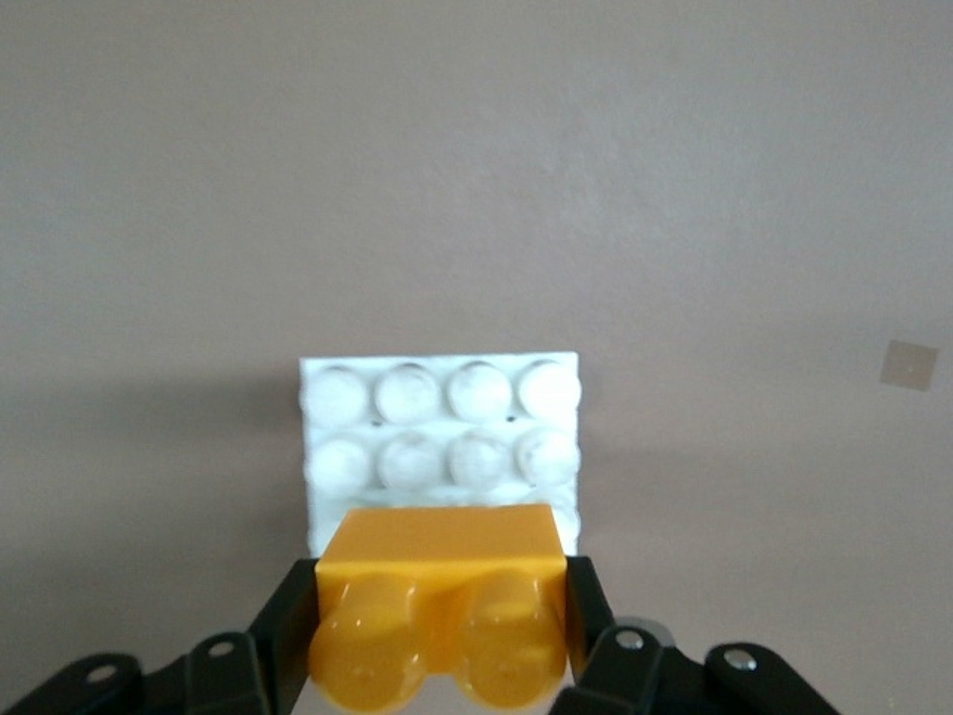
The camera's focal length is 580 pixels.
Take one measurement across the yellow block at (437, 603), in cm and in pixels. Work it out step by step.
True size ≈ 4.4 cm
Edge pixels: (435, 509), (439, 676)
Size in the image = √((439 − 435)² + (676 − 509)²) = 167 px
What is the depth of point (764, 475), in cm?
29.9
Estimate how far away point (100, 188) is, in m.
0.25
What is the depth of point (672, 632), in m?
0.30
